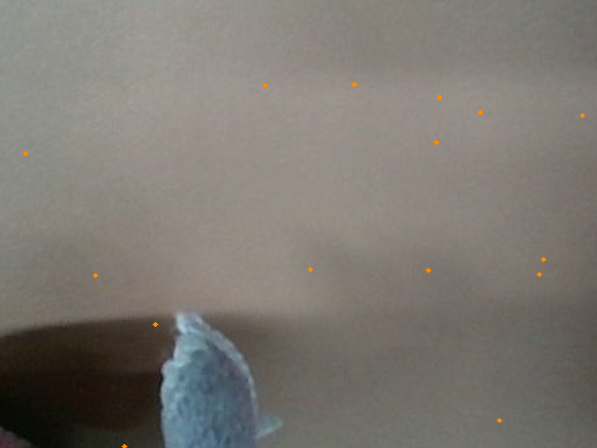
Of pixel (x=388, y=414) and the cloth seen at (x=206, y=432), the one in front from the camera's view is the cloth seen at (x=206, y=432).
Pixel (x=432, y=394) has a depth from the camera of 20.9 centimetres.
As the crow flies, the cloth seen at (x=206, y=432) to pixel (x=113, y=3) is 9.7 centimetres.
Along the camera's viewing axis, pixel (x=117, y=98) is 17.9 centimetres out.
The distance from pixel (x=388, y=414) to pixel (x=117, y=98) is 10.8 centimetres.
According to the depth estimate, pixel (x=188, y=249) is 19.4 centimetres from the camera.
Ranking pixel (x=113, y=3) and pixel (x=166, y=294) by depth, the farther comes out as pixel (x=166, y=294).
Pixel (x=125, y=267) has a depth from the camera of 19.7 centimetres.
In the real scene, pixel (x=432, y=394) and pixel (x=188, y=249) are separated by 7.5 centimetres, point to point.
